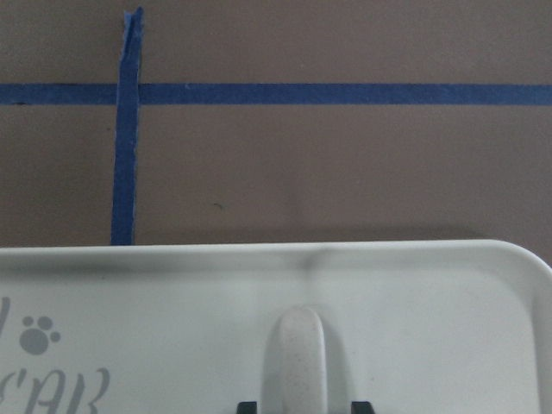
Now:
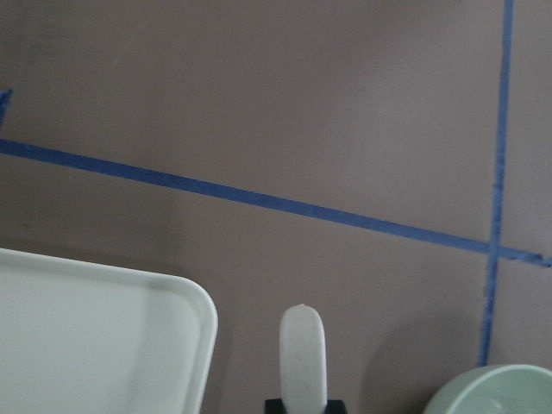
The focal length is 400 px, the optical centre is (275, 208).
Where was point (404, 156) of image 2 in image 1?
out of view
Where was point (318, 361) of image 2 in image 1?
out of view
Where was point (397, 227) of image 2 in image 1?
out of view
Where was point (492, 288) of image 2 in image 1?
out of view
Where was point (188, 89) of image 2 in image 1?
out of view
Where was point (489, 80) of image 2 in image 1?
out of view
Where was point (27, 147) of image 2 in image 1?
[187, 87]
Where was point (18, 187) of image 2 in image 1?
[192, 151]
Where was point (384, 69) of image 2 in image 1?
out of view
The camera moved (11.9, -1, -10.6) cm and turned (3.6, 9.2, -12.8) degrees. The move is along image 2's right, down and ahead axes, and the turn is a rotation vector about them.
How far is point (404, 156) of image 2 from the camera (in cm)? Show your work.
Match in image 1: out of view, so can't triangulate
Depth: about 35.0 cm
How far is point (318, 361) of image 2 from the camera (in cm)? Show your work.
Match in image 1: out of view, so can't triangulate
Depth: about 15.6 cm
